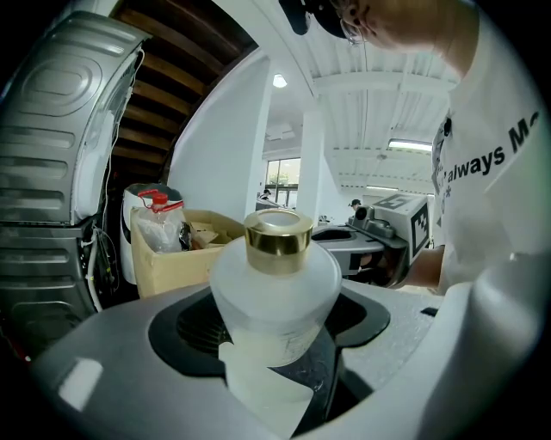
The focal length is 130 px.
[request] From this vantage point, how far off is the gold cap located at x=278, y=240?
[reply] Around 6 cm.
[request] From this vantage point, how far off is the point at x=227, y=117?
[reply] Around 98 cm.
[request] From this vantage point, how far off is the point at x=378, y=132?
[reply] Around 183 cm.
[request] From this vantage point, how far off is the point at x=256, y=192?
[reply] Around 89 cm.
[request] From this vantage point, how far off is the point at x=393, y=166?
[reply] Around 294 cm.
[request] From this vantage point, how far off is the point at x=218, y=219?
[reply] Around 90 cm.
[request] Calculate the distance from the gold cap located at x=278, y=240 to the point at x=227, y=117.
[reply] Straight line: 138 cm.
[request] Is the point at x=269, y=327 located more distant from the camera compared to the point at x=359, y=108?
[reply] no
